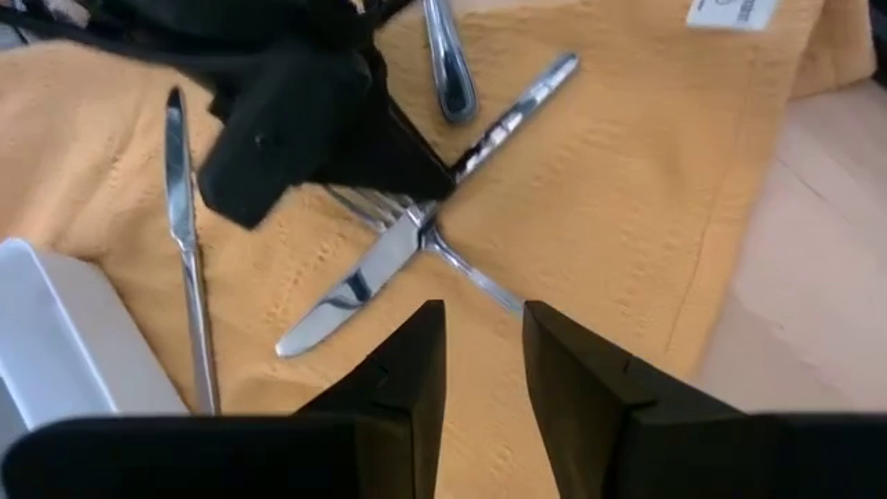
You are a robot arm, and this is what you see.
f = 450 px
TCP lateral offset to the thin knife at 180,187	Left: 180 mm.
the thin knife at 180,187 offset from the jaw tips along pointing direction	187 mm.
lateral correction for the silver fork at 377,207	Left: 47 mm.
